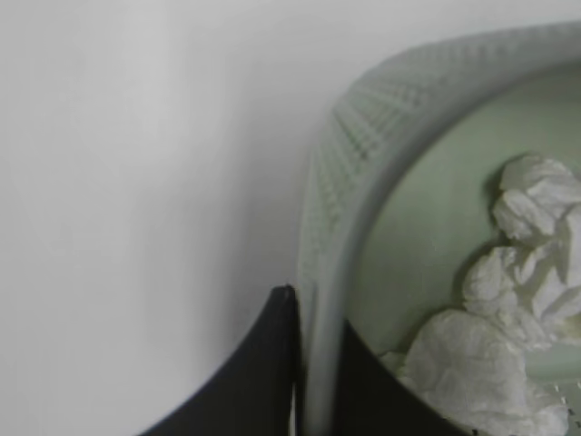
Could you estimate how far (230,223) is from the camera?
0.707ft

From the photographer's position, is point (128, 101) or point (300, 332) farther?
point (128, 101)

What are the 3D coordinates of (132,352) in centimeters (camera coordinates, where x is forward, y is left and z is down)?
(22.7, 8.0, 7.6)

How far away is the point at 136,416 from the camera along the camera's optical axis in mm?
236

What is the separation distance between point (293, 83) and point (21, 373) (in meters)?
0.195

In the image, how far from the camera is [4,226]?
8.02 inches

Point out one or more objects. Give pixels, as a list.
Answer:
- basket wall [349, 183]

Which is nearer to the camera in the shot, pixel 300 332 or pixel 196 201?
pixel 300 332

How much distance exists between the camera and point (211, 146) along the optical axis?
0.674ft

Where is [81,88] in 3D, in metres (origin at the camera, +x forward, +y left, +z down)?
(0.194, 0.090, -0.049)

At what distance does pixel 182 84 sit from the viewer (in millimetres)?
197

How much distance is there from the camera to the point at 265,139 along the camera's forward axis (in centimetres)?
20.6

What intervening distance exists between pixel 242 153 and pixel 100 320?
4.26 inches

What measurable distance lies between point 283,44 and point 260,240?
0.092m

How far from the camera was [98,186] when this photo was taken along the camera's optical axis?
20.5 centimetres

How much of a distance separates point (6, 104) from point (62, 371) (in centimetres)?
13.0

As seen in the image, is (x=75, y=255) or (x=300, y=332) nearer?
(x=300, y=332)

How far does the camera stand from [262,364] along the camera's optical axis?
0.082 m
